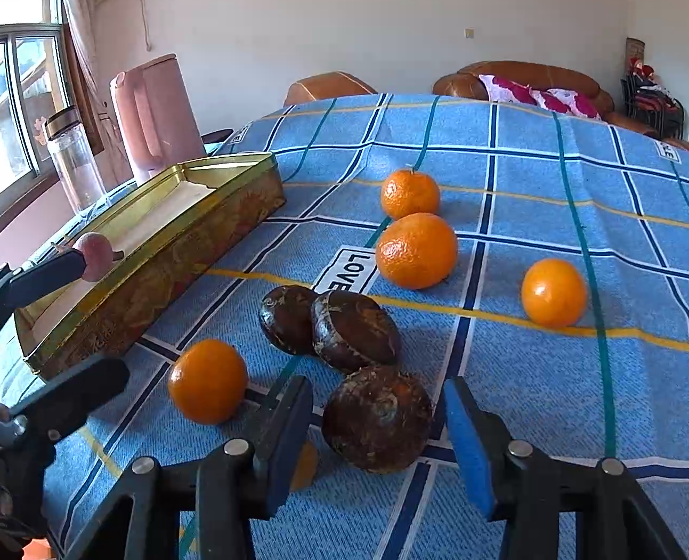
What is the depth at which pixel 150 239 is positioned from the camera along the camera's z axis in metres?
0.200

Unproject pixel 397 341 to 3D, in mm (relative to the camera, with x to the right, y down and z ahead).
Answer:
(23, 26, 137)

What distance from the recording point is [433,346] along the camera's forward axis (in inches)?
6.03

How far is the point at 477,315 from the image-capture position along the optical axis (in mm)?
162

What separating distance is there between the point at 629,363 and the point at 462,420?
10.9 cm

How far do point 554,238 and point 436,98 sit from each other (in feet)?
0.866

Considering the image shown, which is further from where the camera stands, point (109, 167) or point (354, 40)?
point (354, 40)

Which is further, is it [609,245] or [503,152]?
[503,152]

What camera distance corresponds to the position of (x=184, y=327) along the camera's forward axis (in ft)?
0.653

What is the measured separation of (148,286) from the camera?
0.204 metres

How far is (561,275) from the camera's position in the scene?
13.4 centimetres

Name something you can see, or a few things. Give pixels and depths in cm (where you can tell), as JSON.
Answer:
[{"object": "clear jar", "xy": [73, 162]}, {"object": "pink kettle", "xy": [157, 108], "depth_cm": 39.0}, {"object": "gold tin", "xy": [169, 263], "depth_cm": 21.7}, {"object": "pink fruit", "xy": [97, 252], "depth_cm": 24.4}]

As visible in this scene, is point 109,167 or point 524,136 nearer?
point 524,136

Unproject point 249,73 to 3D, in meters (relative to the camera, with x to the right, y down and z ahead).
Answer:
(-0.742, -1.541, 2.017)

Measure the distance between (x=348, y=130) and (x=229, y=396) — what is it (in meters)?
0.369

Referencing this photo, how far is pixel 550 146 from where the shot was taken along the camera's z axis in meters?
0.282

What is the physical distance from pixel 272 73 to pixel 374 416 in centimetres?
258.9

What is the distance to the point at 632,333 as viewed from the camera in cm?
12.5
